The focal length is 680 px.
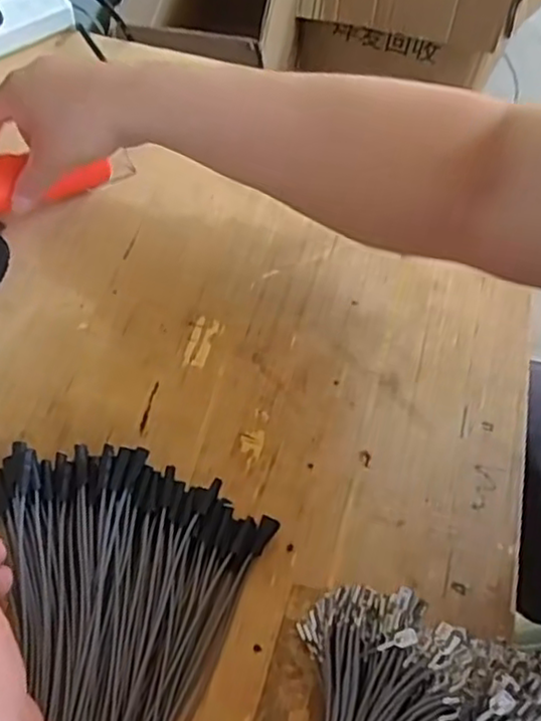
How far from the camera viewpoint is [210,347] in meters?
0.499

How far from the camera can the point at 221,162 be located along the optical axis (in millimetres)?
456

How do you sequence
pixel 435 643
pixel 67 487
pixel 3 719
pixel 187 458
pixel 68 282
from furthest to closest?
pixel 68 282, pixel 187 458, pixel 67 487, pixel 435 643, pixel 3 719

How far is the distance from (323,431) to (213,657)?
0.524 ft

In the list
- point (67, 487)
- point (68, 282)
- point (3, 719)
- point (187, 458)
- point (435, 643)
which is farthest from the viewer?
point (68, 282)

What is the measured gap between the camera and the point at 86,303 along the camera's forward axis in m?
0.508

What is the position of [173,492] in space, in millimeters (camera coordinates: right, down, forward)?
(-59, 79, 412)

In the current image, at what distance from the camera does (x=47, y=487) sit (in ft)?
1.348

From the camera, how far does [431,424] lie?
1.600 feet

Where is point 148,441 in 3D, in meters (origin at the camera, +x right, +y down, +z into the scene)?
(-0.083, 0.055, 0.461)

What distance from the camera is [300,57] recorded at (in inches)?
58.22

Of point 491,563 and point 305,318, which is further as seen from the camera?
point 305,318

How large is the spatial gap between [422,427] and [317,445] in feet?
0.250

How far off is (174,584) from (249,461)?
9.8 cm

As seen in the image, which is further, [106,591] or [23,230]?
[23,230]

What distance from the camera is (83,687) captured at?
364 mm

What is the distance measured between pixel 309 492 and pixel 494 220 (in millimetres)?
207

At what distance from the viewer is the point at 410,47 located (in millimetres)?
1426

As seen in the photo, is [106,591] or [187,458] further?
[187,458]

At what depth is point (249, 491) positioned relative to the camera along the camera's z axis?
0.452 m

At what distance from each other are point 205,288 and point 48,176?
5.63 inches

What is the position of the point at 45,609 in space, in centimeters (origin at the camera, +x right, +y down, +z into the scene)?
(-12.9, 14.2, 38.8)

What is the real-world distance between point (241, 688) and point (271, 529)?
0.089m
